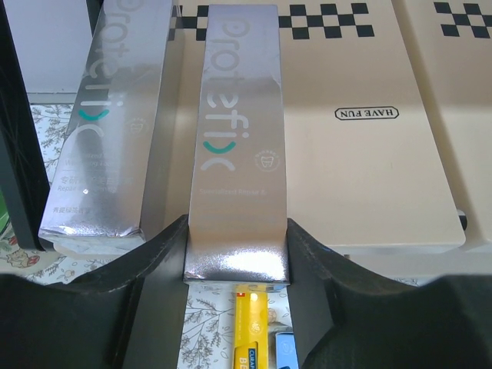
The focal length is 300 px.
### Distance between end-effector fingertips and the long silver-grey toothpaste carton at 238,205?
Approx. 2.2 centimeters.

